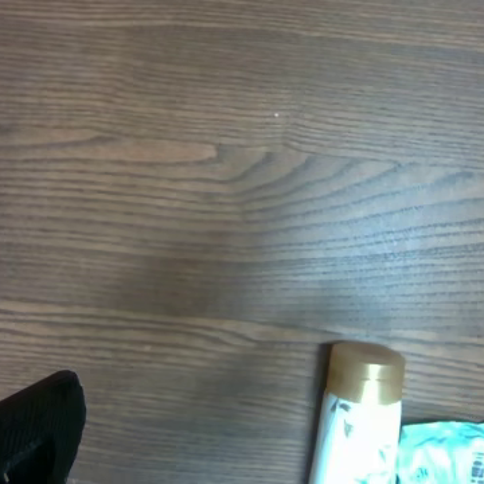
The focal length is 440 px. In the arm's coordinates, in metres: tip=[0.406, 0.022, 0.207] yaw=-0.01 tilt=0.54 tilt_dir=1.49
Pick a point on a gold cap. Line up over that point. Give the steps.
Gold cap: pixel (366, 367)
Where the gripper would land: (292, 316)
Error right in the image ≈ 0.044 m
Error up in the image ≈ -0.026 m
Image right, in the arm's axes = (cos(yaw), sin(yaw)) = (cos(-0.01), sin(-0.01)) = (1.000, -0.010)
Image up, in the arm's axes = (-sin(yaw), cos(yaw)) = (0.010, 1.000)
Move = error right * image right + error up * image up = 0.044 * (1.000, -0.010) + (-0.026) * (0.010, 1.000) = (0.044, -0.026) m
Target = tip + move = (0.406, 0.022) + (0.044, -0.026) = (0.450, -0.004) m
Distance to move = sqrt(0.044^2 + (-0.026)^2) = 0.051 m
Lined up already (within 0.02 m)? 0.051 >= 0.02, so no
